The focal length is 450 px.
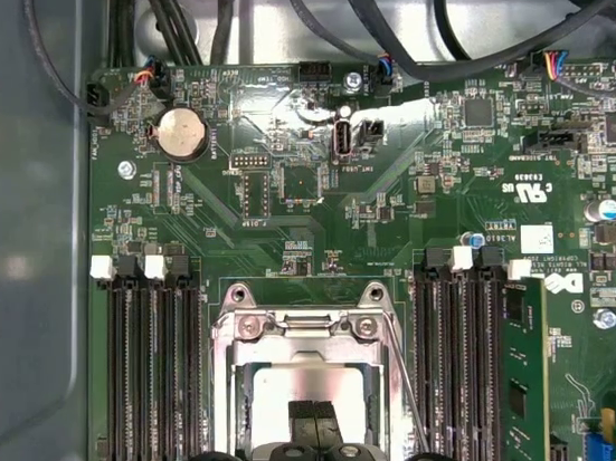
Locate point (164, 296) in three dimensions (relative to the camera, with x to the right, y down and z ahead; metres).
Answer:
(-0.058, 0.027, 0.176)

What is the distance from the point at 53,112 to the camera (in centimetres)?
15.9

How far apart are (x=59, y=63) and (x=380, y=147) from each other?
0.130m

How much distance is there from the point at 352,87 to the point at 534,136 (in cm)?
7.5

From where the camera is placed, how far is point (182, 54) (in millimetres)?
195

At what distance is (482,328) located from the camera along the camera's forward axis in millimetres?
178

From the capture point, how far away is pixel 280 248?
0.597ft

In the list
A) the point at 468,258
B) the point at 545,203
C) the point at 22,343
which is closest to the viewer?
the point at 22,343

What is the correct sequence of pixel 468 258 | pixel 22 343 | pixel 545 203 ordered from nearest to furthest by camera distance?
pixel 22 343
pixel 468 258
pixel 545 203

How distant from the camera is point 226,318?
17.7 centimetres

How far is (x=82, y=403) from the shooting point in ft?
0.567

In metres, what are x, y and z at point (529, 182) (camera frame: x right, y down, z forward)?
(0.091, -0.020, 0.187)

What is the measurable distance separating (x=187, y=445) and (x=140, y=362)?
39 mm

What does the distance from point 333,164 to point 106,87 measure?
0.330 ft

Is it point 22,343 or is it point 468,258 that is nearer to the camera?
point 22,343

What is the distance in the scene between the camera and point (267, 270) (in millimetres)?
181

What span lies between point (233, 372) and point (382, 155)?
10.6 cm

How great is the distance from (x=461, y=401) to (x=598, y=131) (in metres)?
0.125

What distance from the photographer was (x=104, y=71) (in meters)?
0.183

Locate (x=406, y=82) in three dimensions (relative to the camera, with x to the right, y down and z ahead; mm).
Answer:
(41, -62, 187)

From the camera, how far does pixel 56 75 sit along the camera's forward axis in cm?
15.0

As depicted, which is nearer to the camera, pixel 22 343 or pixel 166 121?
pixel 22 343
